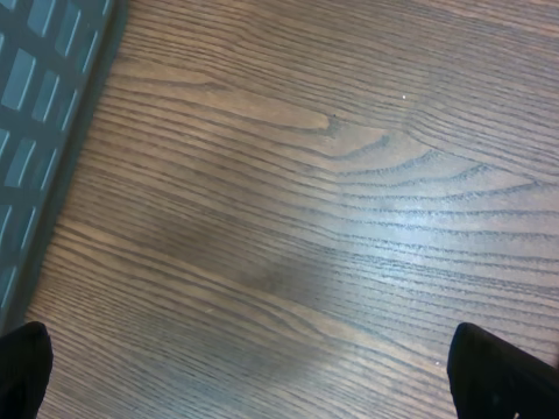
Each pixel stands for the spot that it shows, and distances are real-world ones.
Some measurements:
Query: Next, the distance between pixel (x=207, y=371) and pixel (x=550, y=335). Tell me briefly.
Result: My estimate is 21.4 cm.
Query: Now find how far pixel (x=291, y=208) is from pixel (x=284, y=93). Tell me briefly.
Result: I get 7.8 cm.
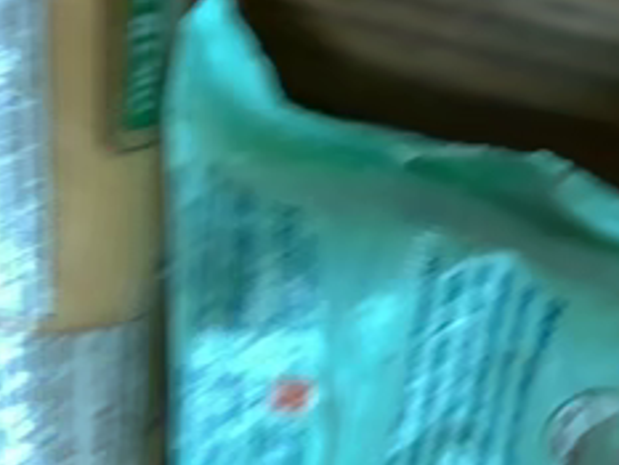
Query: Next, the distance between pixel (x=333, y=381) and pixel (x=543, y=259). Tell me briefly.
Result: My estimate is 3.4 cm.
Query: Now find how far pixel (x=434, y=112) is from pixel (x=298, y=240). Tell me briefly.
Result: I get 2.9 cm.
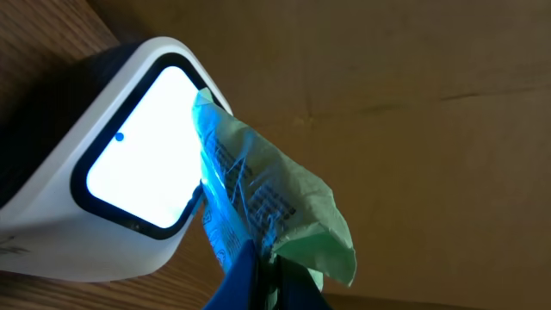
Query: Next, the distance between pixel (x=85, y=192) and pixel (x=272, y=42). Tell me briefly.
Result: My estimate is 15.7 cm.
Query: Now find how far pixel (x=449, y=220) is from pixel (x=139, y=142). Tell me briefly.
Result: I get 38.1 cm.
